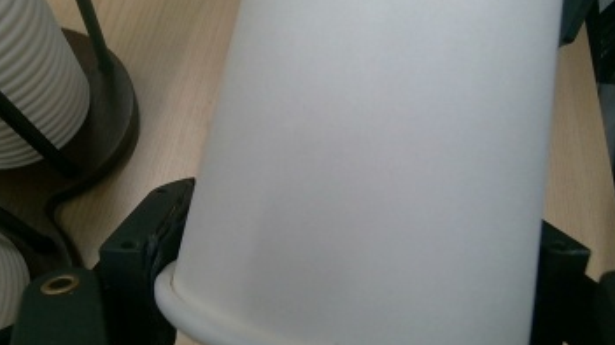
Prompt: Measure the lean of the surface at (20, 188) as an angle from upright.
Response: 88°

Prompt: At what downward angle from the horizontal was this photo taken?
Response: 61°

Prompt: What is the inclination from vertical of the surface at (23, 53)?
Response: 1°

